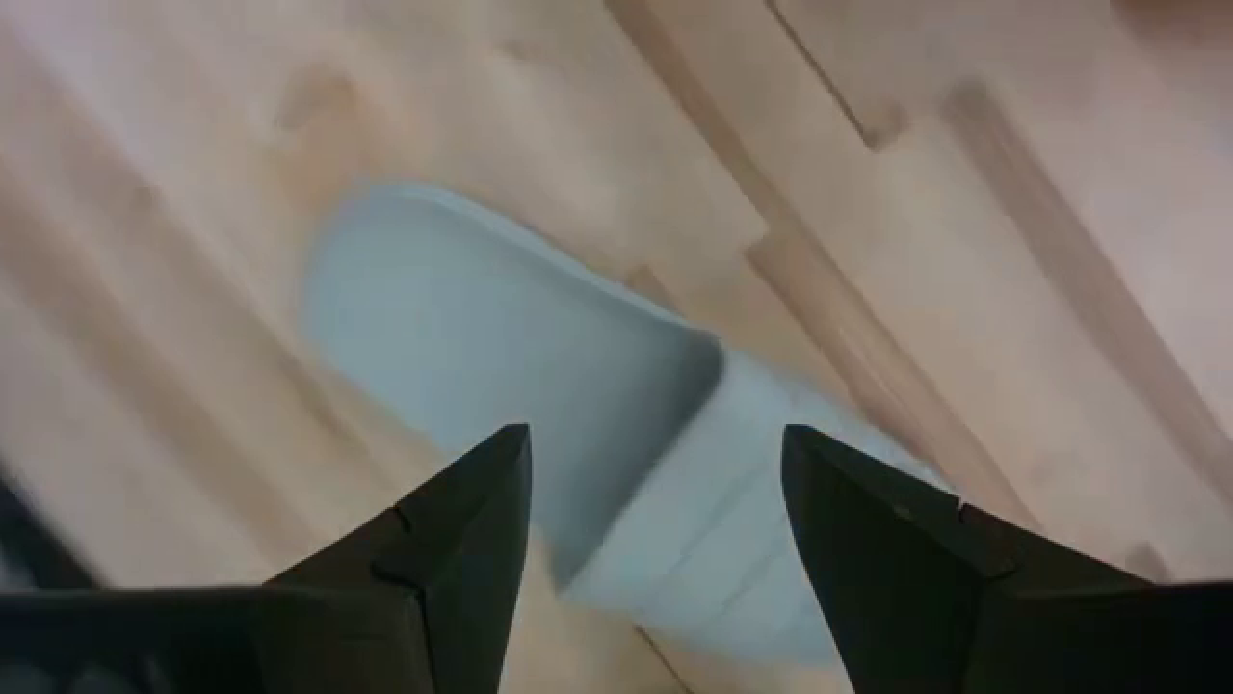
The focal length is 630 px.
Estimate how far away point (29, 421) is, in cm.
28.2
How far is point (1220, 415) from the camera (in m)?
0.227
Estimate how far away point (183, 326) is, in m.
0.265
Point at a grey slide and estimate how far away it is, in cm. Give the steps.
Location: (476, 330)
Endpoints: (539, 528), (661, 309)
Apparent size = √((661 - 539)² + (528 - 309)²) = 251 px
True size ≈ 10.1 cm
Depth = focal length · true size / apparent size = 630 · 10.1 / 251 = 25.4 cm
